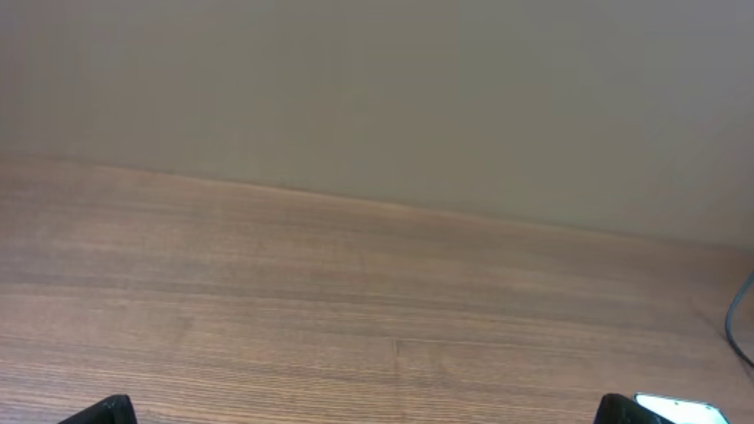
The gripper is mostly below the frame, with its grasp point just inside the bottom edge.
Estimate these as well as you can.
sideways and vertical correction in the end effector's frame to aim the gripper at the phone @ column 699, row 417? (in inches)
10.0 in to the right, 7.8 in down

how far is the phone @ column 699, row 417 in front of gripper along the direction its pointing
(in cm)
19.4 cm

